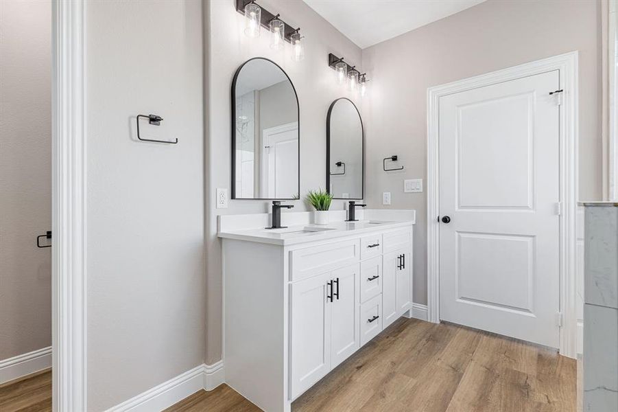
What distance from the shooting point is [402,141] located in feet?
9.52

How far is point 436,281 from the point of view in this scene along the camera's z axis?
107 inches

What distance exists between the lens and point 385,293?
2314 millimetres

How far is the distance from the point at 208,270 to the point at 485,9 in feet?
9.64

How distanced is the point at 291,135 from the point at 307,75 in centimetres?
57

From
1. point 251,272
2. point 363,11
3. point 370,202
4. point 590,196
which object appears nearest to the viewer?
point 251,272

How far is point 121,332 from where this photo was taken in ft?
4.85

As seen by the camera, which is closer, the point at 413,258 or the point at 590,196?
the point at 590,196

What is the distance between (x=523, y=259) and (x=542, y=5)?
1.89 m

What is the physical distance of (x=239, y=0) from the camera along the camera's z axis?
192cm

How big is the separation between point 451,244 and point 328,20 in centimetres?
227

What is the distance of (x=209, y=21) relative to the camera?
1.78 meters

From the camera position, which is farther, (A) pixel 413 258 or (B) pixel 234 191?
(A) pixel 413 258

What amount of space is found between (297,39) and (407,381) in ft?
8.03

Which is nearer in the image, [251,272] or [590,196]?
[251,272]

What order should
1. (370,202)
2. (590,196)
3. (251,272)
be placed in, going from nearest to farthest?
(251,272) → (590,196) → (370,202)

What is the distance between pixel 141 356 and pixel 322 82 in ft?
7.77

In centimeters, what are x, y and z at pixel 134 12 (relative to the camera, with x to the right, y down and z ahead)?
(-89, -98, 154)

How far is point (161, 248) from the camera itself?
1.62m

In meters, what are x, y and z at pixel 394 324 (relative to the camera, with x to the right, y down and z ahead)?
(0.76, 1.05, 2.68)

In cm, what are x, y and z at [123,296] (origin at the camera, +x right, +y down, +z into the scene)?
(-91, 44, 149)

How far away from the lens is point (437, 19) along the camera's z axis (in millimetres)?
2705

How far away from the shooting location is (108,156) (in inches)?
56.7
